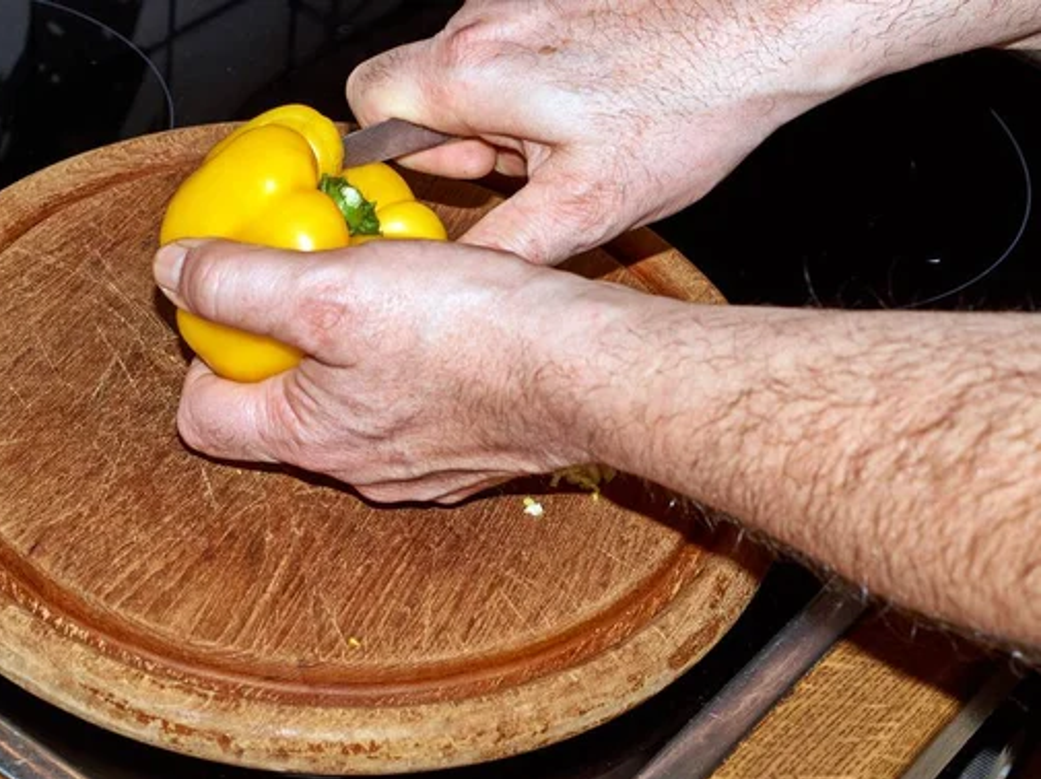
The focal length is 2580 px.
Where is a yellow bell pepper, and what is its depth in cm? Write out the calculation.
Position in the image: (285, 215)
Opposite edges: (182, 336), (343, 149)
Span in the image = sqrt((343 - 182)**2 + (336 - 149)**2) = 247 px
Actual span ~ 7.7 cm
Depth = focal length * actual span / span in the image = 2580 * 7.7 / 247 = 80.4 cm
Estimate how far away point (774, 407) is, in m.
0.672
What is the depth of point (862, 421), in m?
0.656
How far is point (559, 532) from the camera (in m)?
0.806
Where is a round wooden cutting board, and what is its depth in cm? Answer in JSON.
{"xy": [219, 547], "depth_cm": 78.4}
